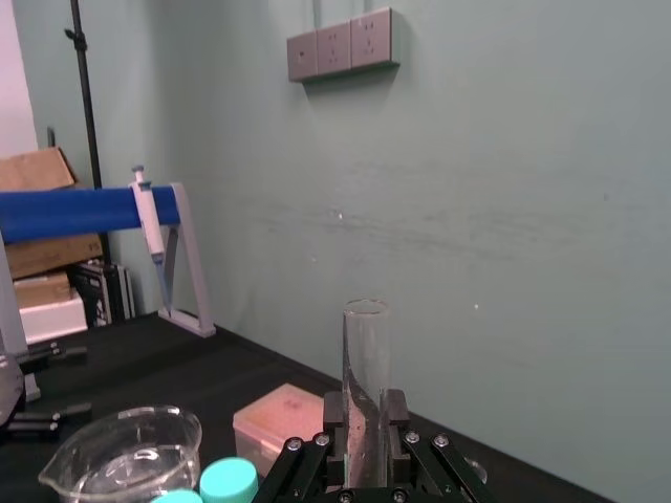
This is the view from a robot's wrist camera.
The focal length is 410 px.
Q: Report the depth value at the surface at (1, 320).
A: ~52.7 centimetres
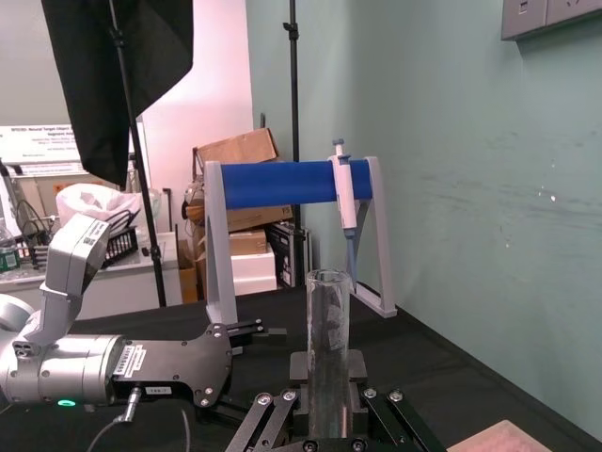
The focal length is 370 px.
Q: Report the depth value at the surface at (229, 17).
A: ~250.8 centimetres
